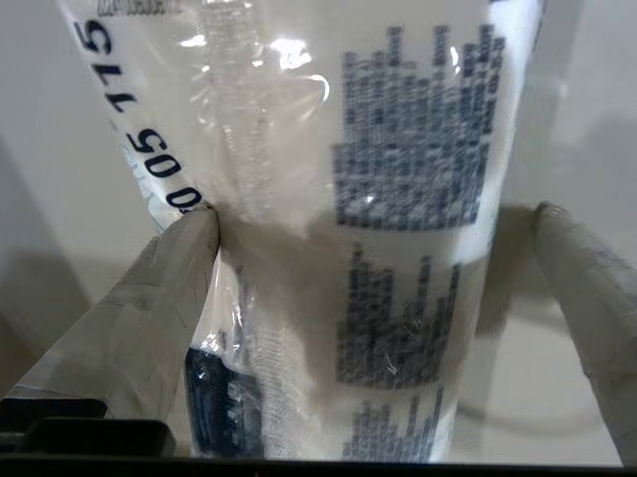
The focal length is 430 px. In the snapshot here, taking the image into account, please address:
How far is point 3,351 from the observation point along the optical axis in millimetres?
220

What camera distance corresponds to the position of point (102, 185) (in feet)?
0.54

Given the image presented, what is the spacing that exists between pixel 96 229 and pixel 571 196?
17.3 centimetres

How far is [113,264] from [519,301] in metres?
0.16

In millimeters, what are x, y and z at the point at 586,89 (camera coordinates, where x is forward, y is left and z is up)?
(111, -72, 40)

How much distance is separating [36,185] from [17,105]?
31 millimetres

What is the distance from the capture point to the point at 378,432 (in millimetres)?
159

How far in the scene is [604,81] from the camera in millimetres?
109

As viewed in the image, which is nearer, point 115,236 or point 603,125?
point 603,125

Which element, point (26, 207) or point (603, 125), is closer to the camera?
point (603, 125)

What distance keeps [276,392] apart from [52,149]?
0.400 feet

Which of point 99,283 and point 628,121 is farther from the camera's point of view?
point 99,283

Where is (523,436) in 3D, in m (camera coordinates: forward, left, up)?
(0.188, -0.093, -0.090)

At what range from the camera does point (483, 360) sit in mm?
171

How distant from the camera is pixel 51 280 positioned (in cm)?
19.8

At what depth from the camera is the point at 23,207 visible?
17.8 centimetres

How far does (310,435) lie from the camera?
16.6 centimetres

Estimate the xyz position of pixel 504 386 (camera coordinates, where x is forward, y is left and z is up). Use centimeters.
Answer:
(17.5, -7.8, -6.2)

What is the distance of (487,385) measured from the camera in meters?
0.18

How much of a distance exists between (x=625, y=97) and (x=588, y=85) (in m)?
0.01

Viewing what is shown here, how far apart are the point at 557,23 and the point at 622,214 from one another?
0.199 ft
